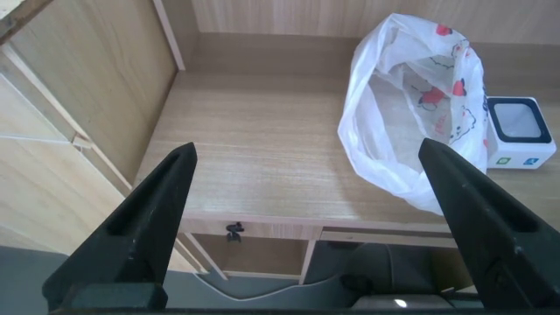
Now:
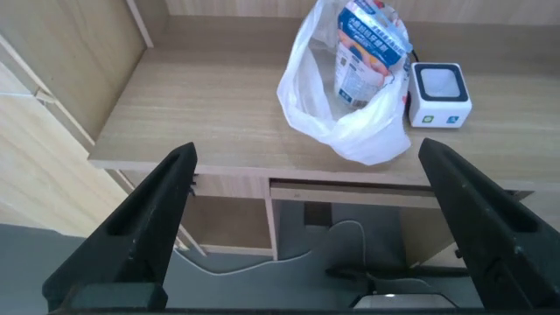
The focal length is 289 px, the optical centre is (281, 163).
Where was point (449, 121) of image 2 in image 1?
[526, 162]
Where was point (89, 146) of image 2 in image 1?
[125, 190]
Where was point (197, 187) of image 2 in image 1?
[243, 232]
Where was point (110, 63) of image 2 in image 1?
[144, 93]
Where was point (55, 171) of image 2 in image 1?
[79, 208]
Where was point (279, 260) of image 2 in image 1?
[304, 284]
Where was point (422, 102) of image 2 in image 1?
[500, 144]
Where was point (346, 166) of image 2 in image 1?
[417, 216]
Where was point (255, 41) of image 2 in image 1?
[295, 64]
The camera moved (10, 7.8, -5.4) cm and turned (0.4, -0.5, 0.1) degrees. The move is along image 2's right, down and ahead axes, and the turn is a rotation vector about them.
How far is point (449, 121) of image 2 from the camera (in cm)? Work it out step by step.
Match in image 1: (526, 162)
Lens distortion: small
Corrected for the turn = (526, 162) rotated by (-0.4, 0.5, -0.1) degrees = (530, 164)
Parallax in x = 530 - 449 = 81 px
Pixels from centre = 530 - 281 = 249 px
Depth = (focal length × move right - pixels from centre × move ahead) / parallax = (289 × 10 - 249 × (-5.4)) / 81 = (2890 - (-1344.6)) / 81 = 4234.6 / 81 = 52.3 cm
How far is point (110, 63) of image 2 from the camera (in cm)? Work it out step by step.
Match in image 1: (144, 93)
Lens distortion: small
Corrected for the turn = (144, 93) rotated by (-0.4, 0.5, -0.1) degrees = (147, 96)
Parallax in x = 147 - 110 = 37 px
Pixels from centre = 147 - 281 = -134 px
Depth = (focal length × move right - pixels from centre × move ahead) / parallax = (289 × 10 - (-134) × (-5.4)) / 37 = (2890 - 723.6) / 37 = 2166.4 / 37 = 58.6 cm
